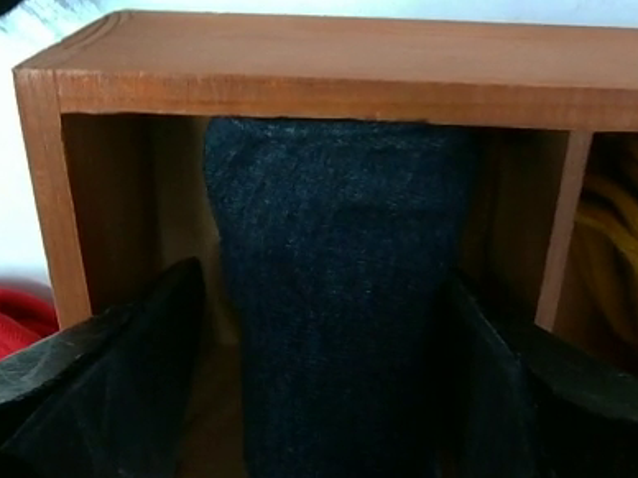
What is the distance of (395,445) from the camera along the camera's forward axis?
0.122m

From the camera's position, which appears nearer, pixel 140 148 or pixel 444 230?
pixel 444 230

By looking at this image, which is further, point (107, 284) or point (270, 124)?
point (107, 284)

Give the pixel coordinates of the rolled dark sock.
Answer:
[341,444]

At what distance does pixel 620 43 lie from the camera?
11.9cm

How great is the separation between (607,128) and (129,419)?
85mm

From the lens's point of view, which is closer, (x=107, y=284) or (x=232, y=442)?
(x=107, y=284)

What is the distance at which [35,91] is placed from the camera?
97mm

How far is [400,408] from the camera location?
12.0 centimetres

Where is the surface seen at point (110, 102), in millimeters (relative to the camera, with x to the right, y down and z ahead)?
(-31, -21, 97)

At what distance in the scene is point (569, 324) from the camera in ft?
0.542

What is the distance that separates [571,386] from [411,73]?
1.95 inches

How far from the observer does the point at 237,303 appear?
0.121m

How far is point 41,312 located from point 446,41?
120 millimetres

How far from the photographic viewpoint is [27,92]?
97 mm

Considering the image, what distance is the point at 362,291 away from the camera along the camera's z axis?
110 mm

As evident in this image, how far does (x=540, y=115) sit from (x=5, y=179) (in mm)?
127

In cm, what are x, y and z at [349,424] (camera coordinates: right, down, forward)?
(0.6, 3.3, 11.9)

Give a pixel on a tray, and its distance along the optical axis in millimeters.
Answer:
(423, 66), 101 millimeters
